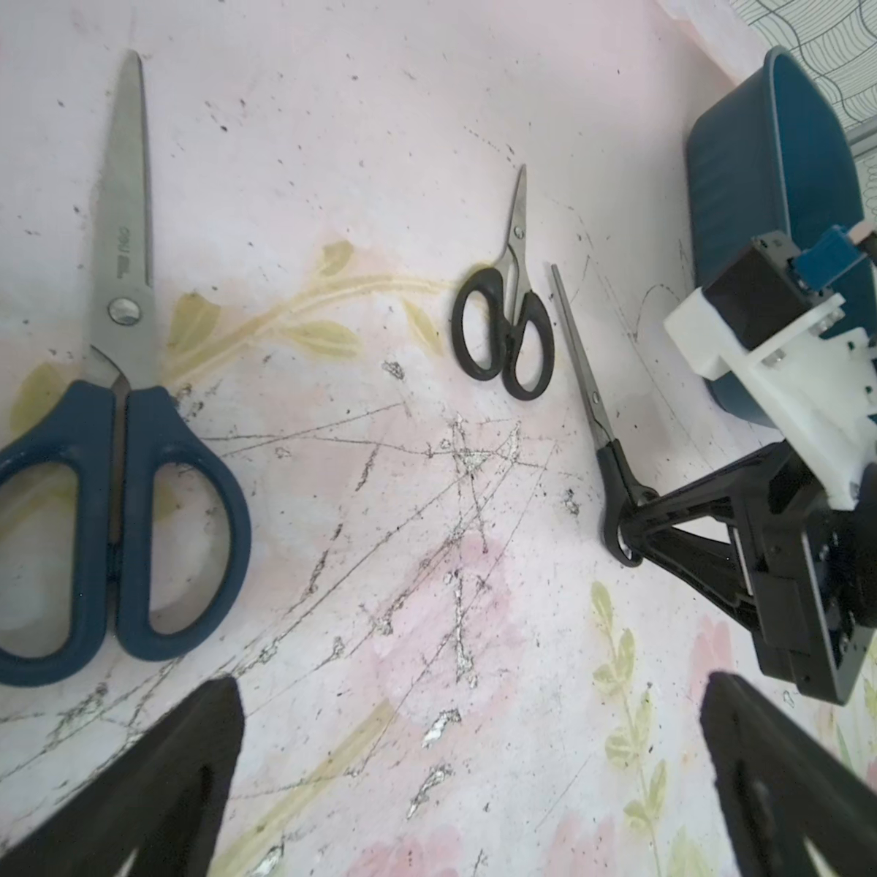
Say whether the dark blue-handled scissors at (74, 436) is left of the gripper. yes
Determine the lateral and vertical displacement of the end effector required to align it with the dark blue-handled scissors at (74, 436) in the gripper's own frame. left by 0.102 meters; up by 0.029 meters
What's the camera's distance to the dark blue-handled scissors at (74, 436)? 0.126 meters
